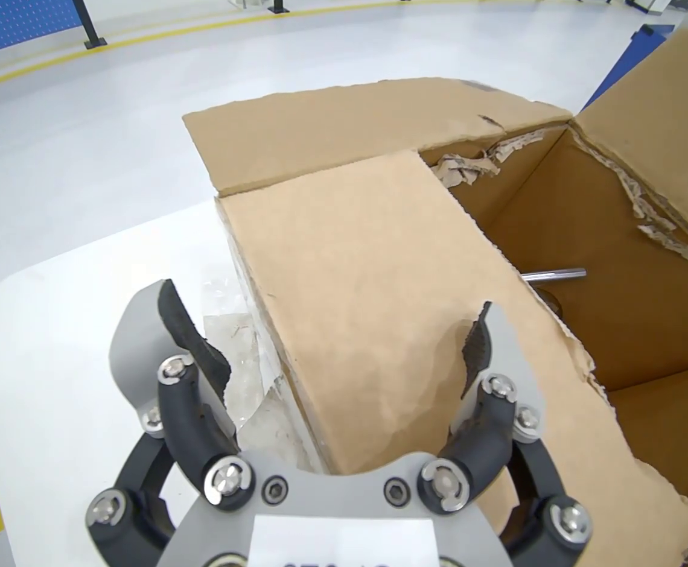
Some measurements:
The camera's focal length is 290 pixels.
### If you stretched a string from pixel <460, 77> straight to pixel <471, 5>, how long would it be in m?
roughly 1.87 m

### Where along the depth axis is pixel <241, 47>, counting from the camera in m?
Its depth is about 1.88 m.

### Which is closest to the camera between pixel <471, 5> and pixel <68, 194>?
Pixel <68, 194> is the nearer one.

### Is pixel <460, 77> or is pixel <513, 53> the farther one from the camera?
Pixel <513, 53>, by depth.

